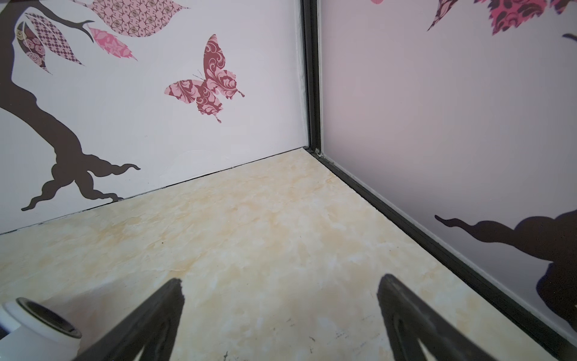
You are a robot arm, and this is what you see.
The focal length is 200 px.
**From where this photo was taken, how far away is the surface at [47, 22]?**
Depth: 14.9 inches.

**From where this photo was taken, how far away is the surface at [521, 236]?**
Depth: 9.0 inches.

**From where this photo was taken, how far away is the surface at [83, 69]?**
Depth: 16.6 inches.

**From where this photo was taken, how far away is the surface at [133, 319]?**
Depth: 2.7 inches.

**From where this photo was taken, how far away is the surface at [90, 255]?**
Depth: 13.6 inches.

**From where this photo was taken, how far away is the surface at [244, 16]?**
Depth: 18.8 inches.

